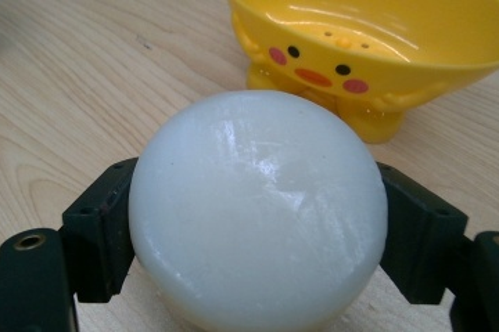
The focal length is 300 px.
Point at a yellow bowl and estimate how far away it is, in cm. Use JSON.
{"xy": [379, 57], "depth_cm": 10.8}
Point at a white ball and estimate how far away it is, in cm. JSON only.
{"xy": [255, 208], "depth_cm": 6.8}
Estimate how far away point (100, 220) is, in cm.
6.7
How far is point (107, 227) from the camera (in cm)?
6.9
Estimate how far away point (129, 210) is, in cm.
7.8
